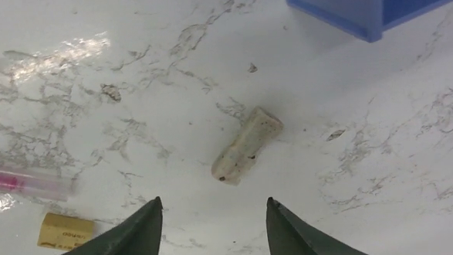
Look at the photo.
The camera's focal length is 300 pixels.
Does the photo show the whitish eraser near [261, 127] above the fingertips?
Yes.
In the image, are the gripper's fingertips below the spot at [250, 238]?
No.
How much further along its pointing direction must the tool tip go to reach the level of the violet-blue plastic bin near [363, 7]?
The violet-blue plastic bin near [363, 7]: 2.4 centimeters.
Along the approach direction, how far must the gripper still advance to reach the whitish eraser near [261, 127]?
I'd say 5.7 centimeters.
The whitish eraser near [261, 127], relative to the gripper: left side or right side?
I'm going with right.
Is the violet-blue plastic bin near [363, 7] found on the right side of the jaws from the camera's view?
Yes
